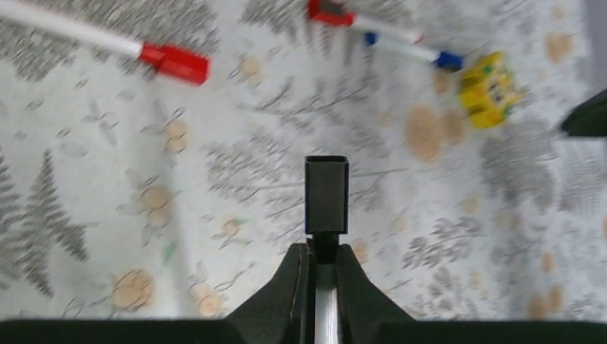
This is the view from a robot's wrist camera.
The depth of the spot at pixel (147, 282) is 22 centimeters.
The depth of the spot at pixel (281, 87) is 28 centimeters.
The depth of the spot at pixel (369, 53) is 33 centimeters.
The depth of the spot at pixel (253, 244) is 25 centimeters.
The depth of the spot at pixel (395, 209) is 32 centimeters.
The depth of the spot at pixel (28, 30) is 20 centimeters.
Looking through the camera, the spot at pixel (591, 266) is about 50 centimeters away.
